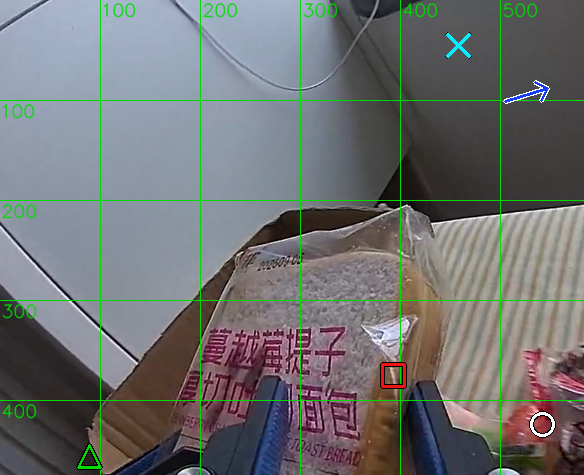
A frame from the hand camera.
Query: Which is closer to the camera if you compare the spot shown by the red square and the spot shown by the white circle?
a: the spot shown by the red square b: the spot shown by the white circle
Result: a: the spot shown by the red square
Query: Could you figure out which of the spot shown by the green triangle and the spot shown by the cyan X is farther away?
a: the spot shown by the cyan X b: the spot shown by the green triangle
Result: a: the spot shown by the cyan X
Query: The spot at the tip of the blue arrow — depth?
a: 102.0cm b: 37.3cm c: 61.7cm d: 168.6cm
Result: c: 61.7cm
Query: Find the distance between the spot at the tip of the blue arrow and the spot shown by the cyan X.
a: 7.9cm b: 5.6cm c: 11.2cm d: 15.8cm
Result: d: 15.8cm
